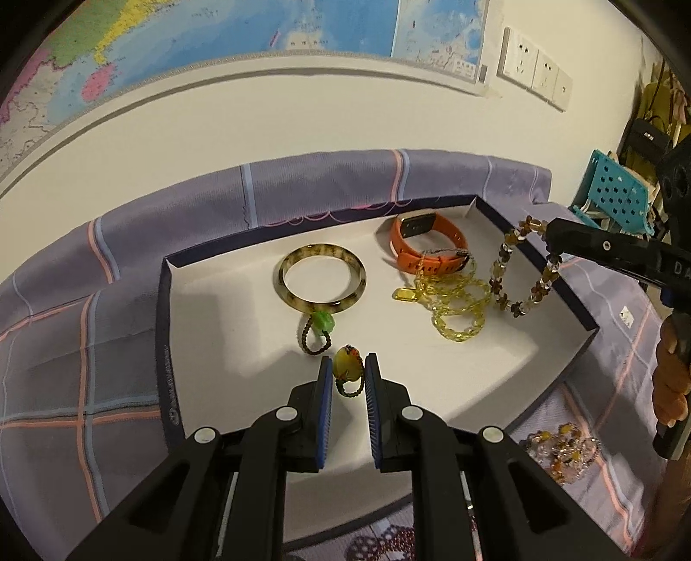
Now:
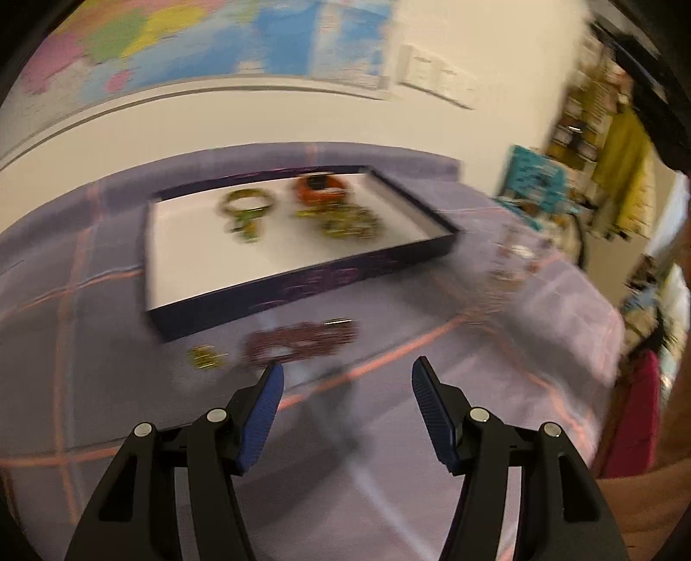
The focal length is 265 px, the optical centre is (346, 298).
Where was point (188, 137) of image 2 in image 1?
[212, 149]
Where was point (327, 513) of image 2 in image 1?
out of view
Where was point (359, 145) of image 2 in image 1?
[452, 155]
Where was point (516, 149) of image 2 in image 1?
[597, 155]
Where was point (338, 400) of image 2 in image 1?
out of view
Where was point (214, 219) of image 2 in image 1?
[264, 304]
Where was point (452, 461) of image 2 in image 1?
on the gripper
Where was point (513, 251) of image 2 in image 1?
[620, 321]
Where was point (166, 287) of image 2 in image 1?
hidden
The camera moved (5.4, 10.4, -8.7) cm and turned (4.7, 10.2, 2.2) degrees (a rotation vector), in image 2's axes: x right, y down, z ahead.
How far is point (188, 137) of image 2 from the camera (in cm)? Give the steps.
Match in image 1: (212, 149)
Lens distortion: too large to triangulate
Estimated depth ≈ 26.9 cm
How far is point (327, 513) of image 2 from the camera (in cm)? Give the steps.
Match in image 1: out of view, so can't triangulate
Estimated depth ≈ 9.9 cm
